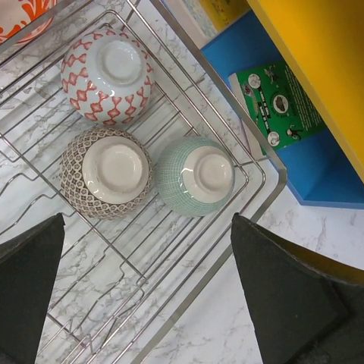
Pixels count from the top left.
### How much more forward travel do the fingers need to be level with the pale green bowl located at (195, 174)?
around 15.6cm

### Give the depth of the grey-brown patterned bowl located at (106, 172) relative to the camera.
around 31.2cm

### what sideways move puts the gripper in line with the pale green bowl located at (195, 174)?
right: 5.7cm

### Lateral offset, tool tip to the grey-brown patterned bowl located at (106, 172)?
left: 4.3cm

